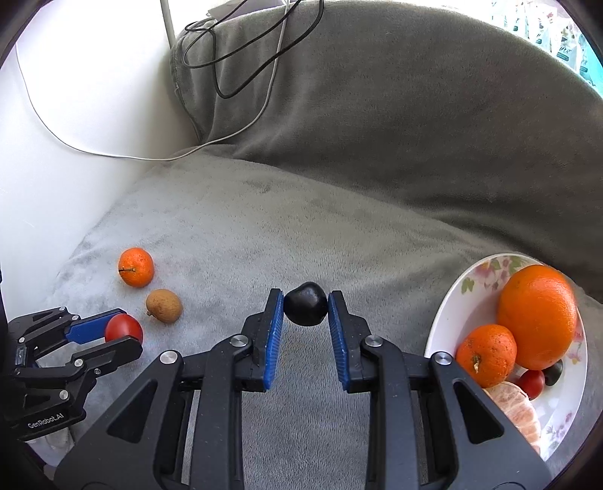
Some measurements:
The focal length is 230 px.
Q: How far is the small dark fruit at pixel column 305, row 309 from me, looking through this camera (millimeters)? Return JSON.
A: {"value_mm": 121}
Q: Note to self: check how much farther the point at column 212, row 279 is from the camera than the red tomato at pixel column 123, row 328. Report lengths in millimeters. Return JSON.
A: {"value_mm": 66}
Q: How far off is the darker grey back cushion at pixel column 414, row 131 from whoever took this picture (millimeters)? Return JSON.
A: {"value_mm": 179}
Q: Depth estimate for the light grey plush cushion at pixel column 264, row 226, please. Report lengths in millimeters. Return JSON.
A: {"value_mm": 209}
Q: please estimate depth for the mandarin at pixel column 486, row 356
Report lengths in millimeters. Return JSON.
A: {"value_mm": 84}
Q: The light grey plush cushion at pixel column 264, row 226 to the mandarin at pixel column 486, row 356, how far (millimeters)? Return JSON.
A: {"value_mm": 198}
